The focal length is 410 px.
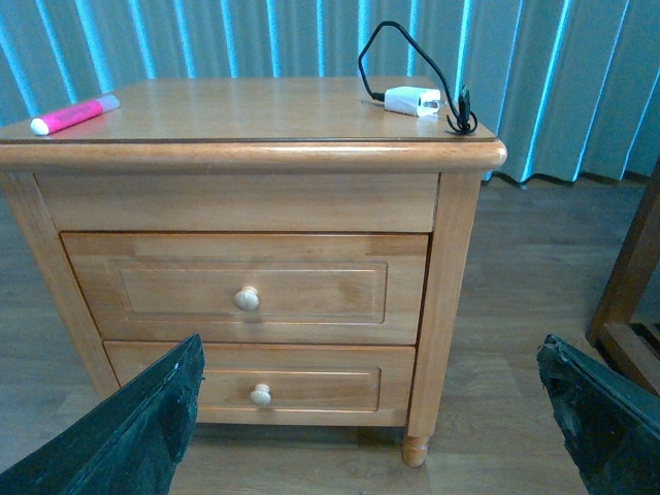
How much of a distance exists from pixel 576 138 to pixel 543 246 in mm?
468

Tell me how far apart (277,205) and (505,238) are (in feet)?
3.060

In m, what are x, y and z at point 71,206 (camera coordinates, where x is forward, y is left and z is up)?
(0.389, 0.247, 0.044)

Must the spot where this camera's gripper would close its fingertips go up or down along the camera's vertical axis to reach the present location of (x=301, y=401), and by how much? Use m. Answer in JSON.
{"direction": "down", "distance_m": 0.169}

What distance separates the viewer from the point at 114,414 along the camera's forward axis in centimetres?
7.0

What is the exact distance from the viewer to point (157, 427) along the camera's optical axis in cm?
7.7

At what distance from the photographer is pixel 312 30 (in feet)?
3.788

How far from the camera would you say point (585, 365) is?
8.5 centimetres

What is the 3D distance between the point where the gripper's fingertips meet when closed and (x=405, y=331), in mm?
369

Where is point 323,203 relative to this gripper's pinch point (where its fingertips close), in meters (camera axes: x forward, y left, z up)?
(0.274, 0.014, 0.067)

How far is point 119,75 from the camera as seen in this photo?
123.5 centimetres

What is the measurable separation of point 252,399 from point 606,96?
1417mm

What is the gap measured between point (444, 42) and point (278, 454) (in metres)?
1.154

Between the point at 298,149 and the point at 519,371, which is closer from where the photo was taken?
the point at 298,149

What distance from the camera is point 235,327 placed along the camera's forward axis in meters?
0.462

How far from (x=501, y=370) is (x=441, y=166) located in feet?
1.800

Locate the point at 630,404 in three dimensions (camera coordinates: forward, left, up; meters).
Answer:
(0.073, -0.054, -0.027)

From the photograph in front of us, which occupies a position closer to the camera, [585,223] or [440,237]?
[440,237]

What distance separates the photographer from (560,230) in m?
1.176

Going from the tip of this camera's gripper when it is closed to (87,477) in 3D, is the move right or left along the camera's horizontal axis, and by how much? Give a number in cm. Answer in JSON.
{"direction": "left", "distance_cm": 4.3}

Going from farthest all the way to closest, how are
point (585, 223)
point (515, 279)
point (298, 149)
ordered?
point (585, 223) → point (515, 279) → point (298, 149)

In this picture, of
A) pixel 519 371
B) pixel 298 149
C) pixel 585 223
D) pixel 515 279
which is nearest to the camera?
pixel 298 149

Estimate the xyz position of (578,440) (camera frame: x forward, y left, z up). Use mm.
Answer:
(86, -52, -40)

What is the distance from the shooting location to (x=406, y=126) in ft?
1.235

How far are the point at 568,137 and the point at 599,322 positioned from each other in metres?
0.781

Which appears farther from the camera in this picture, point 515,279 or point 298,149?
point 515,279

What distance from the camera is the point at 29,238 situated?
0.410 m
